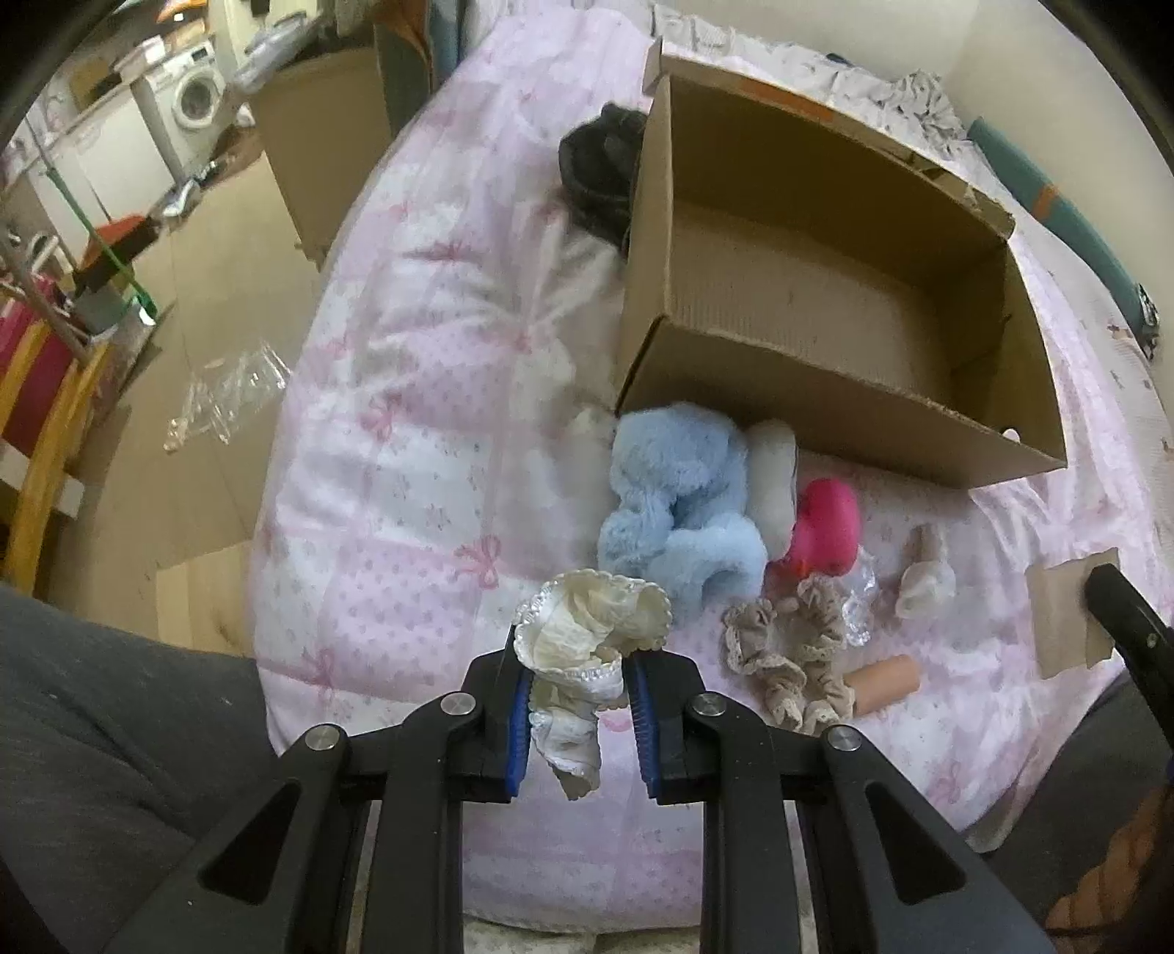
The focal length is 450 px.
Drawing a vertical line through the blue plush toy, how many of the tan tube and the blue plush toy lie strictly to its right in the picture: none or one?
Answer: one
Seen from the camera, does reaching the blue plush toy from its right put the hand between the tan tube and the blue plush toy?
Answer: yes
